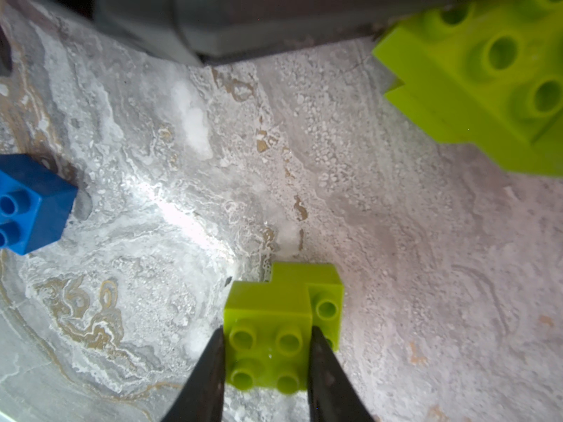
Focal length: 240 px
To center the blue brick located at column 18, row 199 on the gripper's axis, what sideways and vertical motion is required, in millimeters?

Left 103 mm, then up 46 mm

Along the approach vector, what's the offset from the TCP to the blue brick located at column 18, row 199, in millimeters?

Approximately 26 mm

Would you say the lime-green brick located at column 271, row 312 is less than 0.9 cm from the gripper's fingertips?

No

